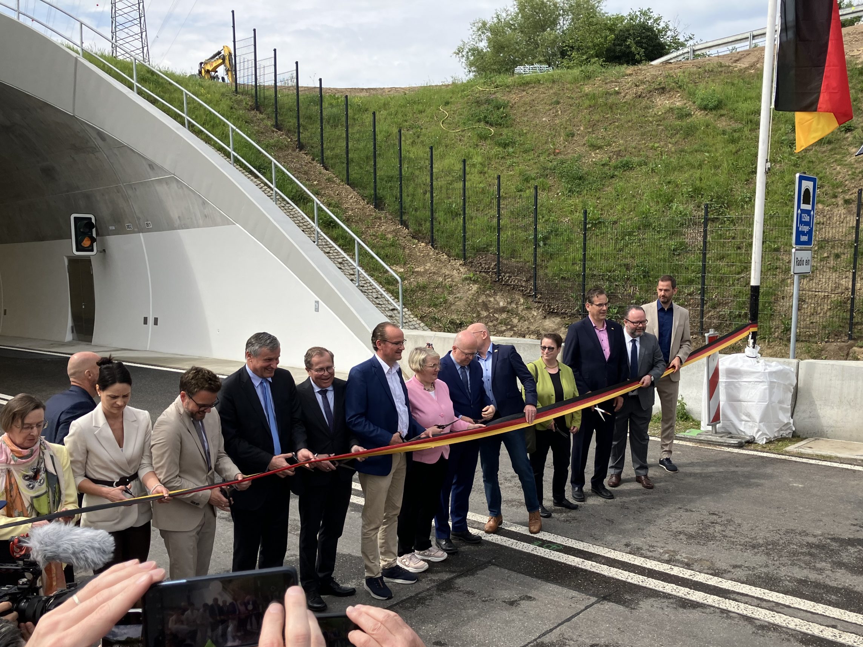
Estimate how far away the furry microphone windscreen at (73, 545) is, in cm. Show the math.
Edges: (20, 539), (114, 546)
Actual size ~ 40.7 cm
Size in pixels = sqrt((114 - 20)**2 + (546 - 539)**2) = 94 px
Focal length ~ 750 px
Depth = focal length * actual size / size in pixels = 750 * 40.7 / 94 = 324.7 cm
